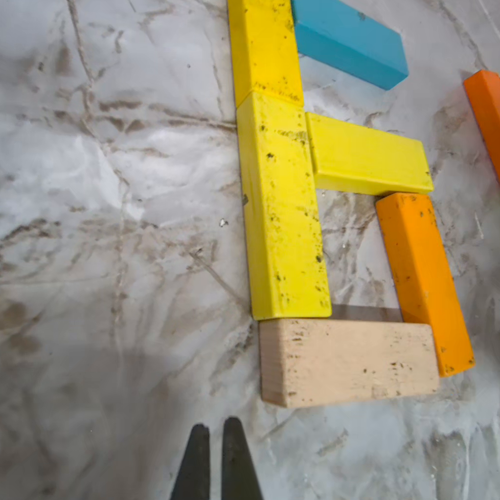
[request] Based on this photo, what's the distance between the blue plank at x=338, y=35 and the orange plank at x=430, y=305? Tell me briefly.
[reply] Roughly 5.5 inches in a straight line.
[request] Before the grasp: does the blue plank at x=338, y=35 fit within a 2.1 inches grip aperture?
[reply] yes
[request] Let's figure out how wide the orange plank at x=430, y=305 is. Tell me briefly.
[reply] 1.2 inches wide.
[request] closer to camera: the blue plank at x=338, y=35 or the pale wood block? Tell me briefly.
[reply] Going with the pale wood block.
